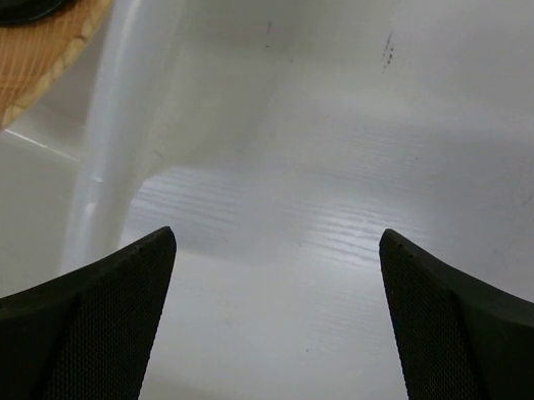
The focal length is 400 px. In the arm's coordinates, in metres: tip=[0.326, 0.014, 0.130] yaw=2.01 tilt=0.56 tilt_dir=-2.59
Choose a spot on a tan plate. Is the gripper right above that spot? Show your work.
Tan plate: pixel (7, 65)
Where the gripper would land: (296, 159)
Gap right in the picture: about -0.154 m
Gap up in the picture: about 0.059 m
Picture right, in the arm's axes = (cos(yaw), sin(yaw)) = (cos(2.01), sin(2.01)) = (-0.425, 0.905)
Picture up, in the arm's axes = (-sin(yaw), cos(yaw)) = (-0.905, -0.425)
Move = gap right * picture right + gap up * picture up = -0.154 * (-0.425, 0.905) + 0.059 * (-0.905, -0.425) = (0.012, -0.164) m
New position = tip + move = (0.326, 0.014) + (0.012, -0.164) = (0.338, -0.150) m
Distance to move = sqrt(0.012^2 + (-0.164)^2) = 0.164 m
Lined up (within 0.02 m)? 0.164 >= 0.02, so no
